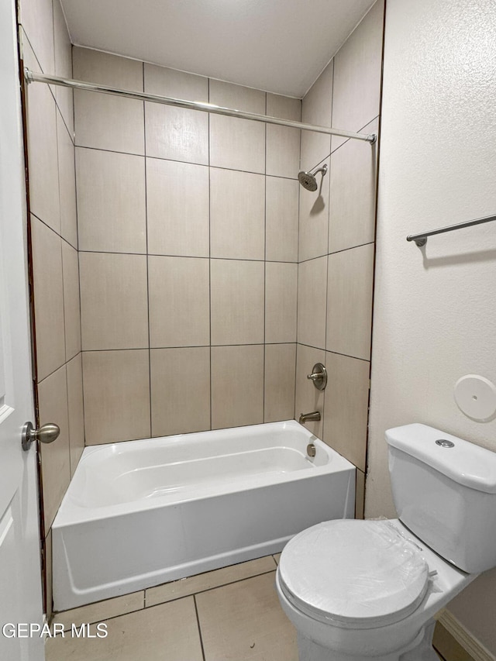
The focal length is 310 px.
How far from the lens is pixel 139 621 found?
3.85 feet

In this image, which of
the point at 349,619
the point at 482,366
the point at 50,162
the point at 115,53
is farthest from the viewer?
the point at 115,53

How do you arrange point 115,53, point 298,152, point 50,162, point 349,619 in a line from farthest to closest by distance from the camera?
point 298,152 → point 115,53 → point 50,162 → point 349,619

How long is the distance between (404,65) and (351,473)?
5.93 ft

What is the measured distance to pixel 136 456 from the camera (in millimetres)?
1776

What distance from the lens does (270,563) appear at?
1.44 m

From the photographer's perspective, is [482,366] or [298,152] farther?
[298,152]

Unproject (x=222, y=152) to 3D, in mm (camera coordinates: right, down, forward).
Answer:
(-156, -1074, 1861)

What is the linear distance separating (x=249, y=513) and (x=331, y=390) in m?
0.75

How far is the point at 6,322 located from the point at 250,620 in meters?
1.35

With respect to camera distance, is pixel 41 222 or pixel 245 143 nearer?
pixel 41 222

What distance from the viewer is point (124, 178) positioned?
169 cm

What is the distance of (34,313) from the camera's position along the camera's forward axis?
1010mm

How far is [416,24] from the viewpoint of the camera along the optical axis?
1166mm

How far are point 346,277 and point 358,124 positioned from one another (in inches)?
28.7

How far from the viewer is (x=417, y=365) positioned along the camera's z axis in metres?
1.20

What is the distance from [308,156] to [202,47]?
791 mm

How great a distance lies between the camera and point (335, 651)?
82 centimetres

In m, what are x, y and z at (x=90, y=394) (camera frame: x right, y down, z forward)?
(-0.89, 0.36, 1.75)

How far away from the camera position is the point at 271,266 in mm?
2025

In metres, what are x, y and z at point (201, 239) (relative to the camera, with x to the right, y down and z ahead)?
(-0.28, -0.55, 1.86)

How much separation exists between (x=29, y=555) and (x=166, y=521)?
643 mm

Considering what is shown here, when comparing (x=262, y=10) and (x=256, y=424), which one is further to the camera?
(x=256, y=424)
